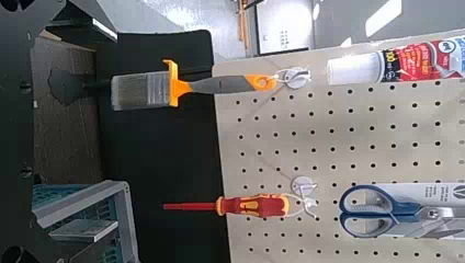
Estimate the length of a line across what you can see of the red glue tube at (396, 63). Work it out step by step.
True size ≈ 3.5 cm
Edges: (395, 49), (398, 82)
Apparent size = sqrt((398 - 395)^2 + (82 - 49)^2) = 33 px
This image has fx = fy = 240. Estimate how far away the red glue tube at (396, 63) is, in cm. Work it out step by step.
Distance from the camera = focal length * true size / apparent size = 240 * 3.5 / 33 = 25.5 cm
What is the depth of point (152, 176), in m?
0.46
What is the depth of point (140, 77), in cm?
33.3
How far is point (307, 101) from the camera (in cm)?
37.1
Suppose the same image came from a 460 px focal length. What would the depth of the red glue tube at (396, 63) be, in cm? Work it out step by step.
Distance from the camera = focal length * true size / apparent size = 460 * 3.5 / 33 = 48.8 cm
